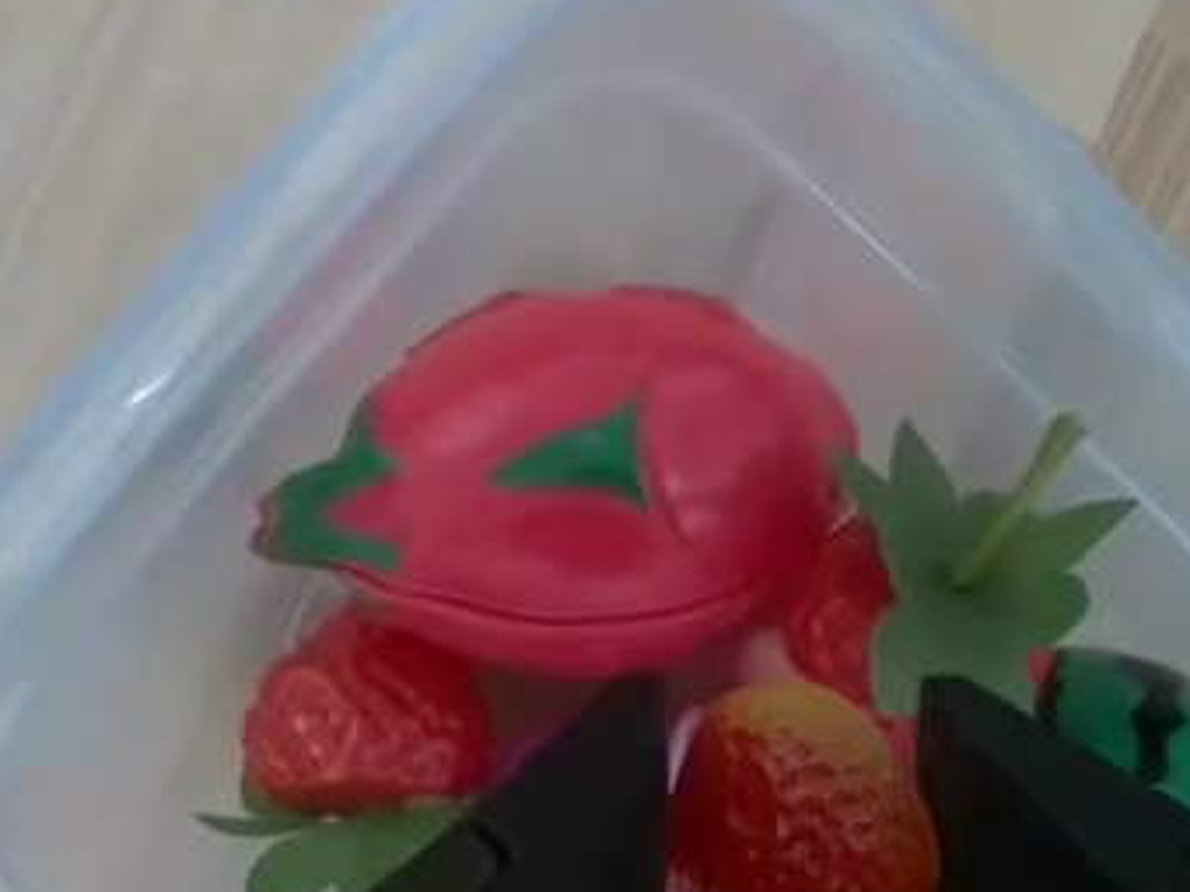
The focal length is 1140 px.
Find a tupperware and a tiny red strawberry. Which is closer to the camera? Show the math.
Tupperware: pixel (673, 103), depth ≈ 17.4 cm
Tiny red strawberry: pixel (369, 718), depth ≈ 14.9 cm
Comparison: 14.9 < 17.4
Closer: tiny red strawberry
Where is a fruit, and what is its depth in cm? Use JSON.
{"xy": [806, 862], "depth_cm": 10.3}
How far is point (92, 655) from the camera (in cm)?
16.4
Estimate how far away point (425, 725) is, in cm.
14.9
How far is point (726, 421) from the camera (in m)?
0.135
